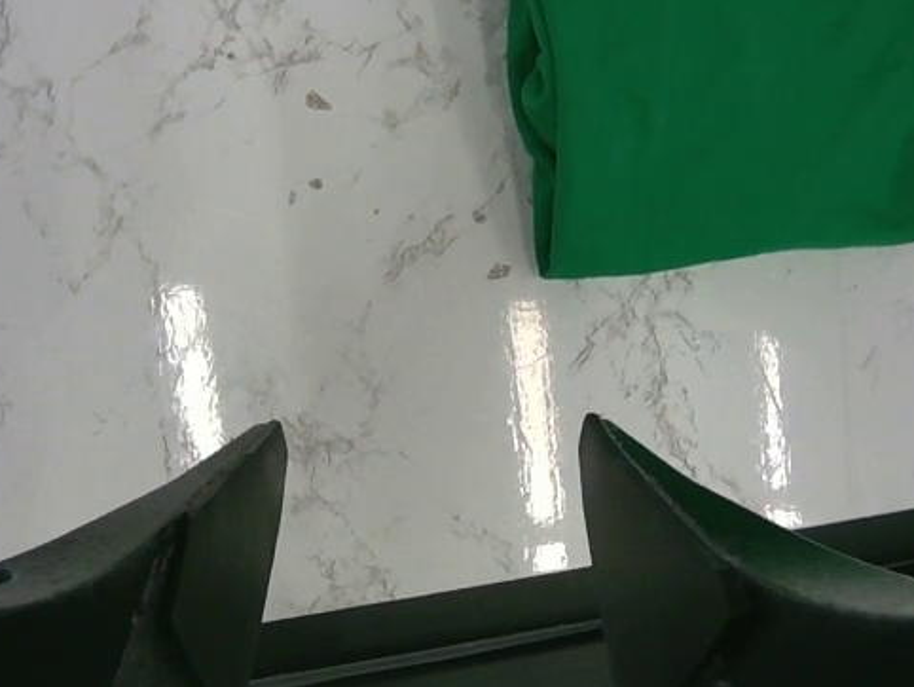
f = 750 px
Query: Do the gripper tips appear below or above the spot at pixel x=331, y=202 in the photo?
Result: below
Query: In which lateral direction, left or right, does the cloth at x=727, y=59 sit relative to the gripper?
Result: right
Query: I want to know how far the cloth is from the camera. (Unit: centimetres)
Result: 30.1
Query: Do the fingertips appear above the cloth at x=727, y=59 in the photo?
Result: no
